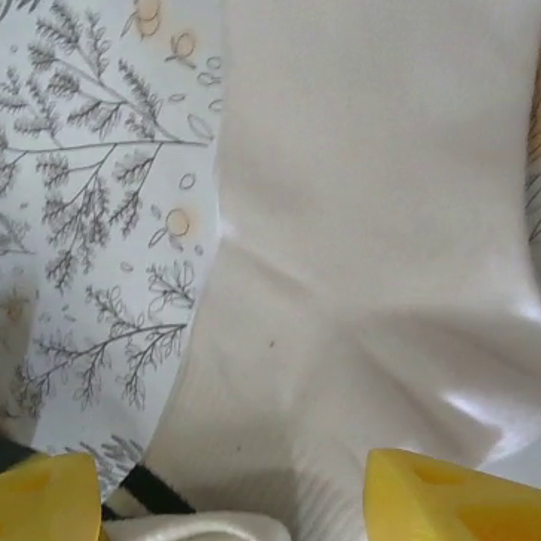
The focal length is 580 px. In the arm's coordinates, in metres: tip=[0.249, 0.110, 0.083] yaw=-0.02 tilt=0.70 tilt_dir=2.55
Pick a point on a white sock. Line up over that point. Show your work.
White sock: pixel (373, 315)
Going straight down, the gripper lands at: (378, 377)
Gap right in the picture: about -0.001 m
Gap up in the picture: about 0.016 m
Picture right, in the arm's axes = (cos(yaw), sin(yaw)) = (cos(-0.02), sin(-0.02)) = (1.000, -0.020)
Picture up, in the arm's axes = (-sin(yaw), cos(yaw)) = (0.020, 1.000)
Move = gap right * picture right + gap up * picture up = -0.001 * (1.000, -0.020) + 0.016 * (0.020, 1.000) = (-0.001, 0.016) m
New position = tip + move = (0.249, 0.110) + (-0.001, 0.016) = (0.248, 0.126) m
Distance to move = sqrt((-0.001)^2 + 0.016^2) = 0.016 m
Already lined up (within 0.02 m)? 0.016 < 0.02, so yes
